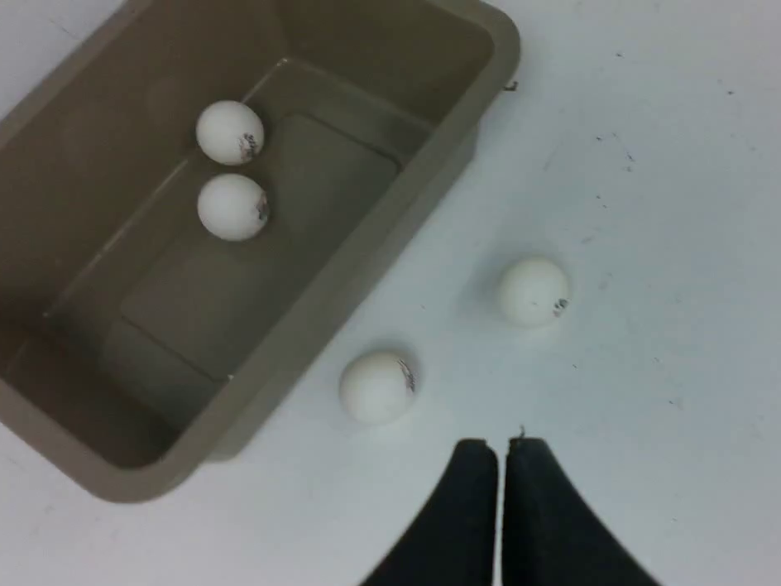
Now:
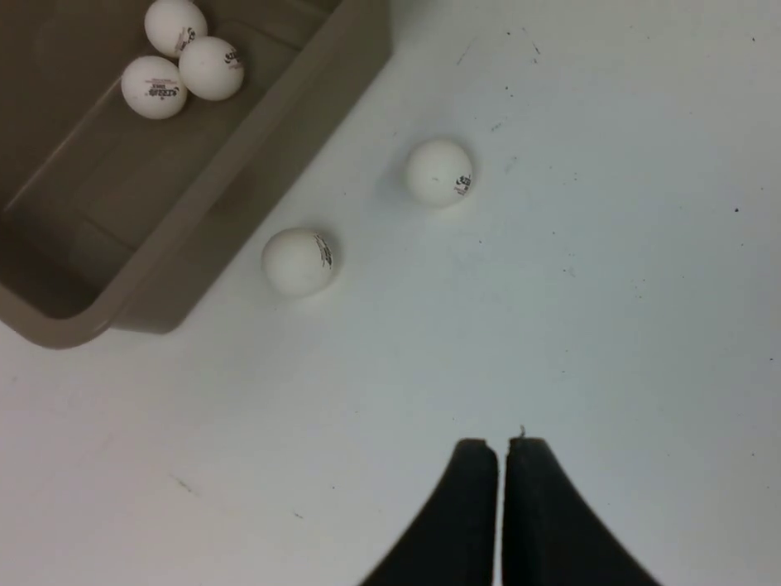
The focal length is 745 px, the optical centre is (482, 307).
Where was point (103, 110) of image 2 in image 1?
[155, 204]
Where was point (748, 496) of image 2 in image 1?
out of view
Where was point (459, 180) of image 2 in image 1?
[557, 303]
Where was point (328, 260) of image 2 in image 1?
[412, 387]
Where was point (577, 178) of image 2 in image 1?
[679, 300]
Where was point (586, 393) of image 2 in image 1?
[704, 551]
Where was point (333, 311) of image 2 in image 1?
[413, 442]
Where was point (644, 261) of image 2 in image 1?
[760, 397]
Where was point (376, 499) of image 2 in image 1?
out of view
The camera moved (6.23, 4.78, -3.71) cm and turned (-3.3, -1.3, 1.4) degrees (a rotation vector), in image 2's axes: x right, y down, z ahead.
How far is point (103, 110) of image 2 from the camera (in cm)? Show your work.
In image 1: (155, 204)
Lens distortion: small
Without the rotation = (155, 204) rotated by (3.3, 1.3, -1.4) degrees = (169, 169)
Shift in x = 169 - 103 = 66 px
Pixels from centre = 169 - 482 = -313 px
Depth = (focal length * move right - pixels from centre * move ahead) / shift = (745 * 6.23 - (-313) * (-3.71)) / 66 = (4641.35 - 1161.23) / 66 = 3480.12 / 66 = 52.7 cm
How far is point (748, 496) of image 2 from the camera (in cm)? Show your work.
In image 1: out of view, so can't triangulate
Depth ≈ 37.2 cm
